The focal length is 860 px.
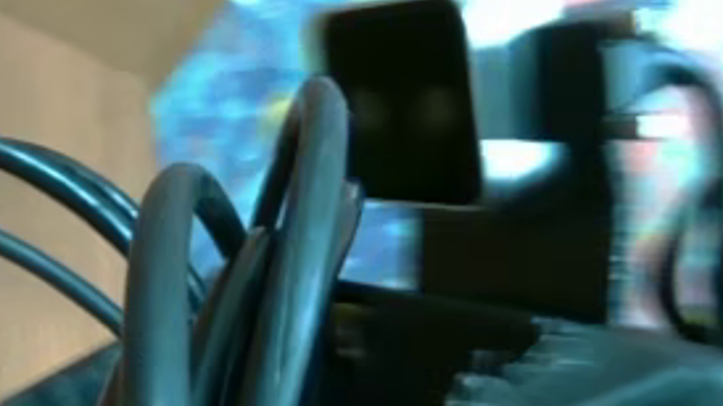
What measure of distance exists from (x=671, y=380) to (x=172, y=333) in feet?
0.26

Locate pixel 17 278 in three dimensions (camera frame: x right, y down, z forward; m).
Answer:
(-0.219, 0.046, 0.517)

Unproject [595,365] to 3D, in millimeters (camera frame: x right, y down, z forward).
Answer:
(32, 24, 130)

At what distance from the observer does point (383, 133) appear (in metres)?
0.18

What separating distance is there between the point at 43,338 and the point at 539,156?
0.41 metres

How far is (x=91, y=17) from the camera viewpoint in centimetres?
73.1

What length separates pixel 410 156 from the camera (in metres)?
0.18

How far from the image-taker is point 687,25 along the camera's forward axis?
94.0cm

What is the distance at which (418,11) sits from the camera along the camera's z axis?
0.17 m

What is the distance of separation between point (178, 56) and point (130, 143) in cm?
11.8

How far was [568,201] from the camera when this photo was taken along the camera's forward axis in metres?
0.17

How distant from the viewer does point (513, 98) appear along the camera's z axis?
17.3cm

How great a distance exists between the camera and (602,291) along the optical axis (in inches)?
6.89

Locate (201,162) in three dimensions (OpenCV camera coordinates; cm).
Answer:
(-16.8, -4.3, 89.3)

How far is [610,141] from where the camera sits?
173 millimetres
